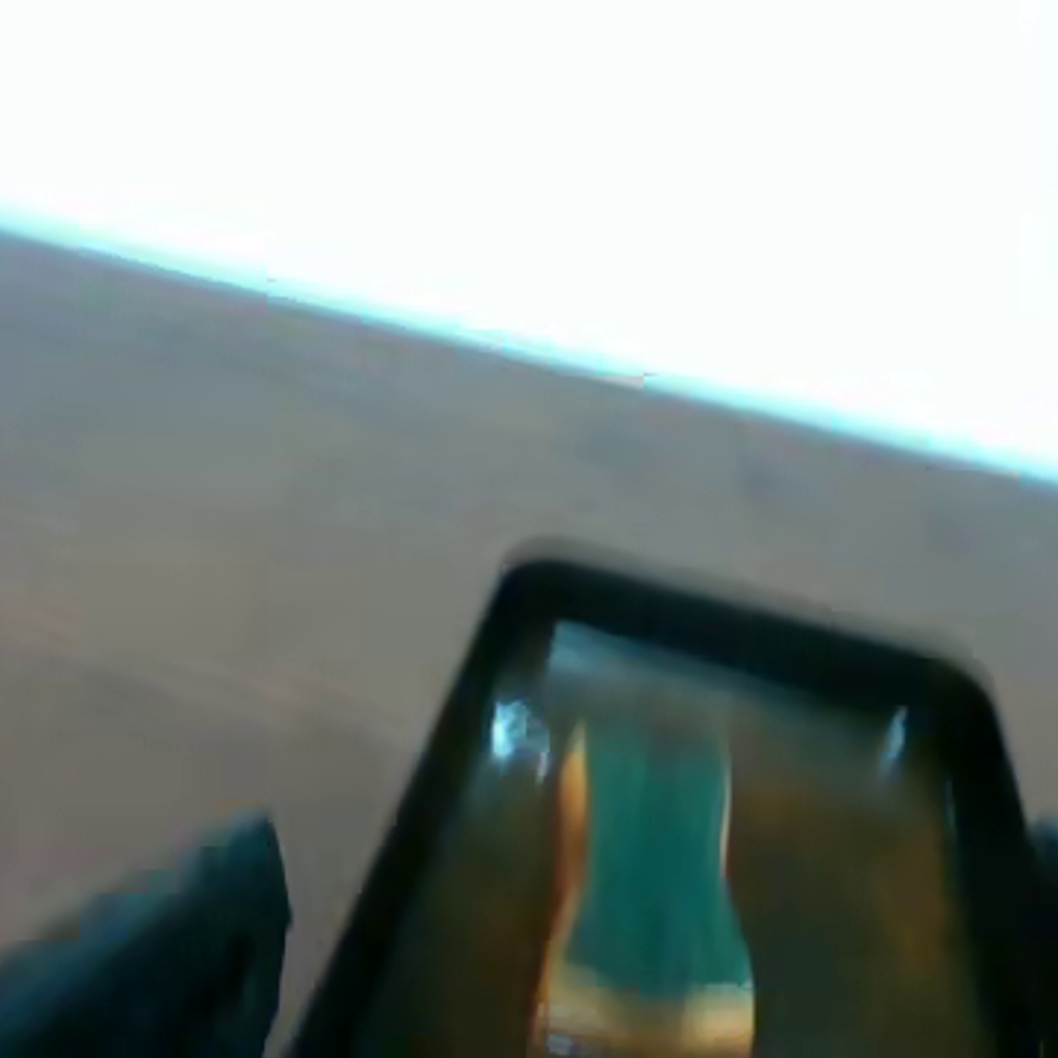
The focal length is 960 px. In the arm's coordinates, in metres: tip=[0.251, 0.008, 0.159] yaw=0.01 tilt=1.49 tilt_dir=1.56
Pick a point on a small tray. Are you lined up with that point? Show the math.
Small tray: at (883, 868)
Where the gripper would land if lowered straight down: below the image
Offset right in the image ≈ 0.117 m
Offset up in the image ≈ 0.150 m
Image right, in the arm's axes = (cos(yaw), sin(yaw)) = (cos(0.01), sin(0.01)) = (1.000, 0.010)
Image up, in the arm's axes = (-sin(yaw), cos(yaw)) = (-0.010, 1.000)
Move = offset right × image right + offset up × image up = 0.117 × (1.000, 0.010) + 0.150 × (-0.010, 1.000) = (0.116, 0.151) m
New position = tip + move = (0.251, 0.008) + (0.116, 0.151) = (0.367, 0.159) m
Length of the move = √(0.116² + 0.151²) = 0.190 m
Lined up (within 0.02 m)? 0.190 ≥ 0.02, so no
